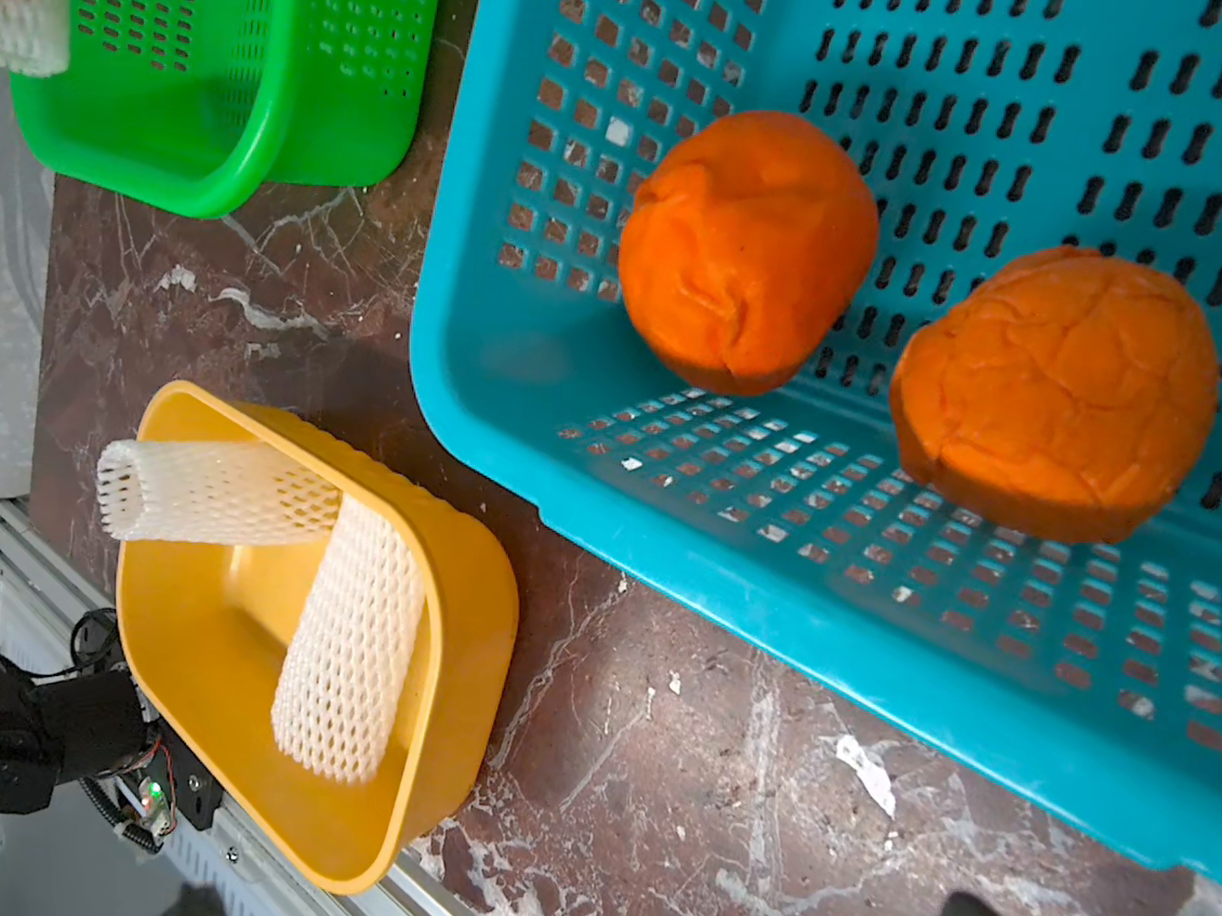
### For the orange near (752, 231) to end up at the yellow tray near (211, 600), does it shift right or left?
Left.

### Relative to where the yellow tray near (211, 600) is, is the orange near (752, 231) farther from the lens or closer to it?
Closer.

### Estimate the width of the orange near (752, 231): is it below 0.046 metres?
No.

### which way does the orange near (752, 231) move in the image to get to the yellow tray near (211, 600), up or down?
Down.

